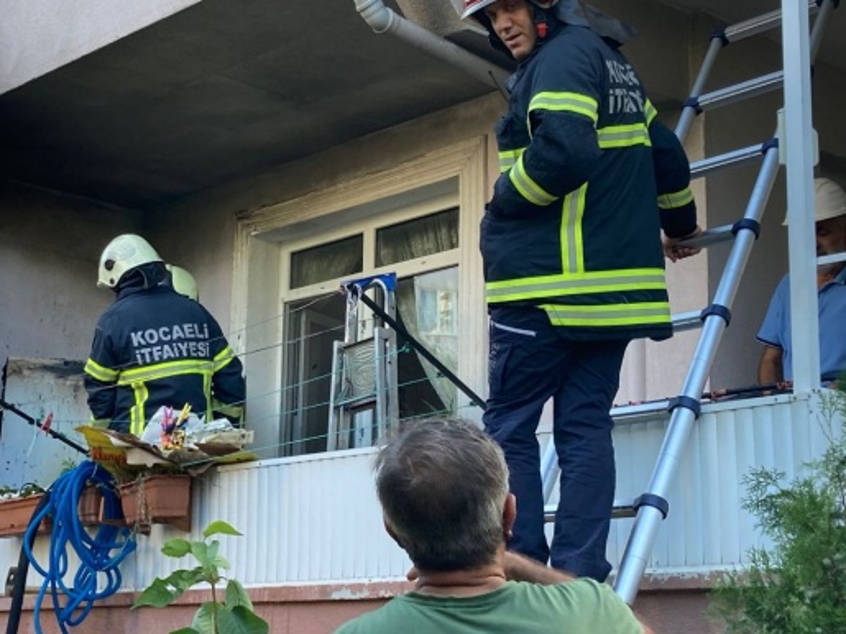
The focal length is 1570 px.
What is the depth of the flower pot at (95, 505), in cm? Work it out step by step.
Endpoints: (78, 508), (120, 508)
Real size ≈ 17.9 cm
Size in the image = 120 - 78 = 42 px
Distance from the camera = focal length * real size / size in the image = 1570 * 17.9 / 42 = 669.1 cm
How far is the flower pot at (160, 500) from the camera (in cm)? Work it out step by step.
Endpoints: (121, 502), (191, 502)
Real size ≈ 28.2 cm
Size in the image = 191 - 121 = 70 px
Distance from the camera = focal length * real size / size in the image = 1570 * 28.2 / 70 = 632.5 cm
